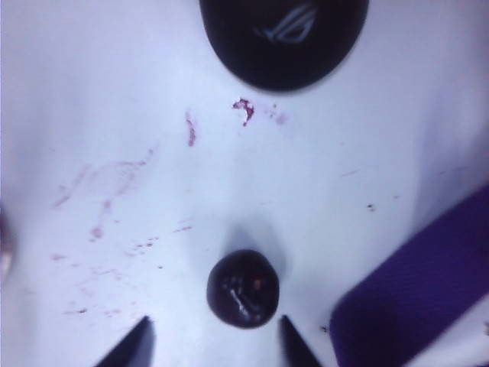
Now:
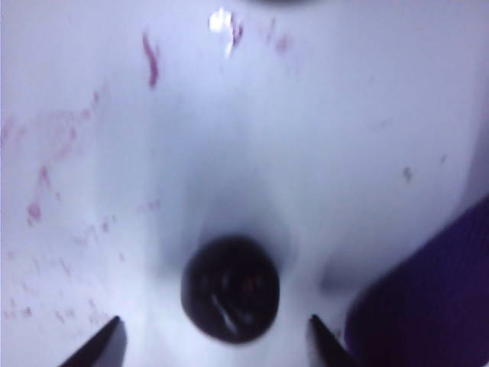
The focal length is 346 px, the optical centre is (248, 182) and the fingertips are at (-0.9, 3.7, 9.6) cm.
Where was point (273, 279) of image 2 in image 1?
[275, 281]
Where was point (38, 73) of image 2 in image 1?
[109, 134]
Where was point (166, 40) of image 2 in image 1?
[203, 116]
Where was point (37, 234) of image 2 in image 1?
[97, 249]
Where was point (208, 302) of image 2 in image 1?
[227, 296]
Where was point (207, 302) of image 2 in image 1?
[227, 296]
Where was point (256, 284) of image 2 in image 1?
[262, 284]
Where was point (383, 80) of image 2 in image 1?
[351, 142]
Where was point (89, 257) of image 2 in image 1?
[136, 266]
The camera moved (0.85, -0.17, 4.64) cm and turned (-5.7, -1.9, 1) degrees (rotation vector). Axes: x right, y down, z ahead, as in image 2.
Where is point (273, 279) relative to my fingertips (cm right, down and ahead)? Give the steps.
Match in image 1: (275, 281)
Lens distortion: small
Corrected for the turn = (275, 281) rotated by (5.7, 1.9, -1) degrees = (287, 244)
Shift in y = 244 - 279 = -35 px
Pixels from centre = 244 - 182 = 62 px
Depth = (focal length * move down - pixels from centre * move ahead) / shift = (346 * (-0.17) - 62 * 4.64) / (-35) = (-58.82 - 287.68) / (-35) = -346.5 / (-35) = 9.9 cm
Right of the camera = (x - centre x) * depth / focal length = (273 - 248) * 9.9 / 346 = 0.7 cm
Down from the camera = (y - centre y) * depth / focal length = (279 - 182) * 9.9 / 346 = 2.8 cm
From the fingertips = (right, down, depth) - fingertips = (0.7, 2.8, 9.9) - (-0.9, 3.7, 9.6) = (1.6, -0.9, 0.3) cm
If I closed now, would that point be between the fingertips? maybe
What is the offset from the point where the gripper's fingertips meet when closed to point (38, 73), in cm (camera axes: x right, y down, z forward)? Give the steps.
Match in image 1: (109, 134)
Lens distortion: small
Corrected for the turn = (109, 134) rotated by (5.7, 1.9, -1) degrees = (119, 102)
Shift in x = 119 - 38 = 81 px
Pixels from centre = 119 - 248 = -129 px
Depth = (focal length * move right - pixels from centre * move ahead) / shift = (346 * 0.85 - (-129) * 4.64) / 81 = (294.1 - (-598.56)) / 81 = 892.66 / 81 = 11.0 cm
Right of the camera = (x - centre x) * depth / focal length = (38 - 248) * 11.0 / 346 = -6.7 cm
Down from the camera = (y - centre y) * depth / focal length = (73 - 182) * 11.0 / 346 = -3.5 cm
From the fingertips = (right, down, depth) - fingertips = (-6.7, -3.5, 11.0) - (-0.9, 3.7, 9.6) = (-5.8, -7.2, 1.4) cm
If I closed now, would that point be between the fingertips? no
